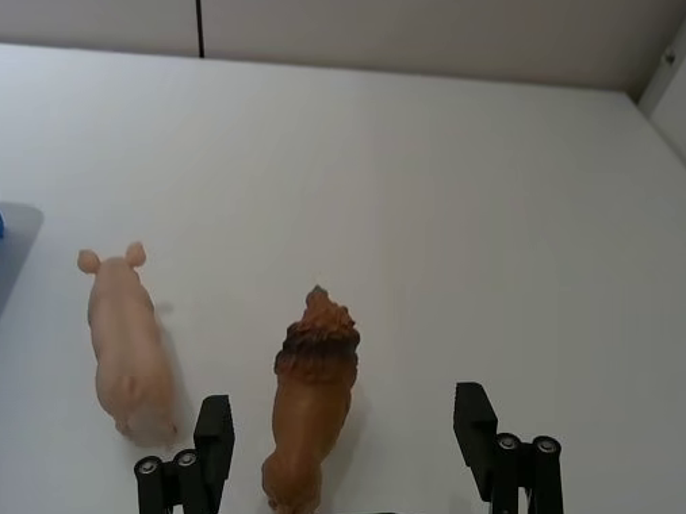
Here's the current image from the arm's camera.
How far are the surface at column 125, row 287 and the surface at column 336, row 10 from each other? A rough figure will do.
My estimate is 0.35m.

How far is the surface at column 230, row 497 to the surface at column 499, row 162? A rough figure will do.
Estimated: 0.33m.

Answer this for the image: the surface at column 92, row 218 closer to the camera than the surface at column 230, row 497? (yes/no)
No

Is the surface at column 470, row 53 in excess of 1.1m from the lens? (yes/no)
No

